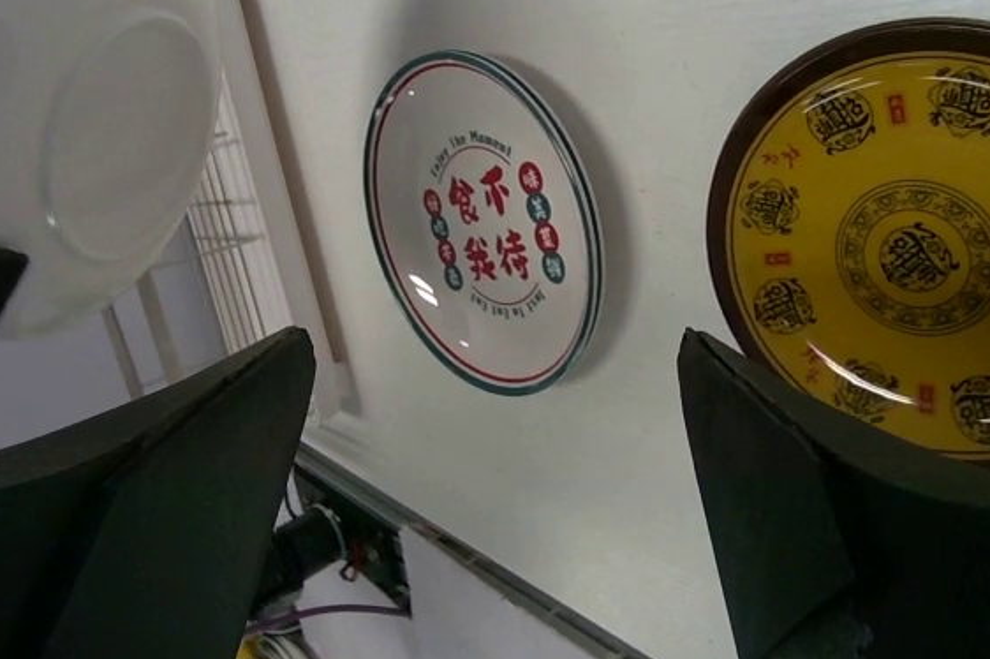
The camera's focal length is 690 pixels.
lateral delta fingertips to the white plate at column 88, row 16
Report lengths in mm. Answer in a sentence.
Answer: In the left-right direction, the white plate at column 88, row 16 is displaced from the claw by 154 millimetres to the left.
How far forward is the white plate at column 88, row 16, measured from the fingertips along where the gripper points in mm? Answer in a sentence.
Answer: The forward offset of the white plate at column 88, row 16 from the gripper's fingertips along the tool axis is 145 millimetres.
